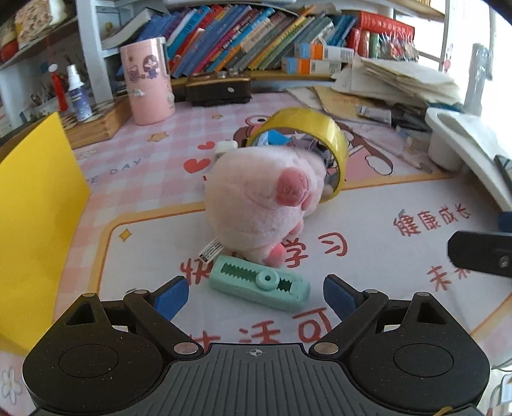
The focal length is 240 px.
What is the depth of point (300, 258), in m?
0.182
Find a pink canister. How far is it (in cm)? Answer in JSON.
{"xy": [149, 80], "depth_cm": 32.6}
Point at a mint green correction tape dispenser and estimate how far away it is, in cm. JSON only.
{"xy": [259, 286], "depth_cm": 14.7}
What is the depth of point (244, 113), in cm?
38.9
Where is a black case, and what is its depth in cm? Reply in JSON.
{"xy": [218, 88], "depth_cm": 40.0}
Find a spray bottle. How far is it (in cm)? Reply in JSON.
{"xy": [78, 92], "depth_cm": 29.5}
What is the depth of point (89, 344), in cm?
5.2
